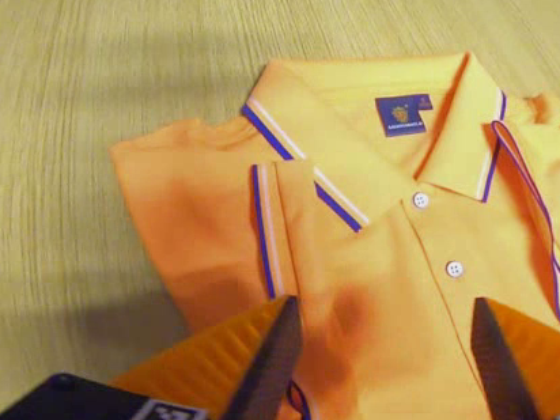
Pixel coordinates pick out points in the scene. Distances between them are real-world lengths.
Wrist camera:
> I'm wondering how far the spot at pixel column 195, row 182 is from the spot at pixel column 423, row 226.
12.8 centimeters
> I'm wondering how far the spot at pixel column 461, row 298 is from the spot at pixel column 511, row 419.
14.3 centimeters
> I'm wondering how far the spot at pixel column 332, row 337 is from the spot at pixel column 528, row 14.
37.2 centimeters
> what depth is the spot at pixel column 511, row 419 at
8.7 centimeters
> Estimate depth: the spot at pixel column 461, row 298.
22.3 centimeters
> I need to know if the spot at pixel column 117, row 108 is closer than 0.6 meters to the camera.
yes
